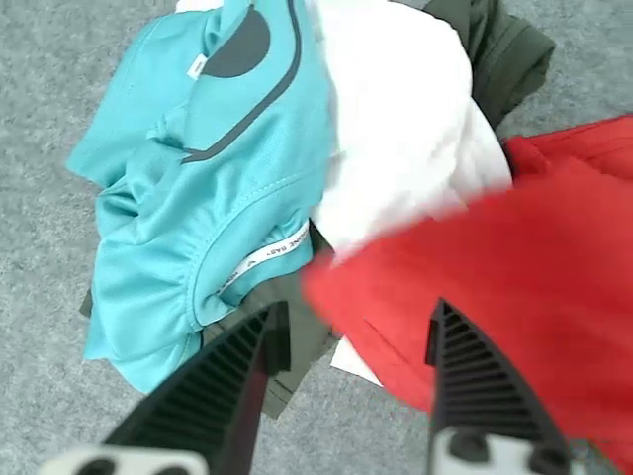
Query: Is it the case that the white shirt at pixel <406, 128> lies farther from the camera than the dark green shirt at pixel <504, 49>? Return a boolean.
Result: False
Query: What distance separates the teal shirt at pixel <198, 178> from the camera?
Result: 20.4 cm.
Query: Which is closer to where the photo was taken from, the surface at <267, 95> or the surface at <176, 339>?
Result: The surface at <267, 95>.
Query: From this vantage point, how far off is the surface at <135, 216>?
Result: 25.8 cm.
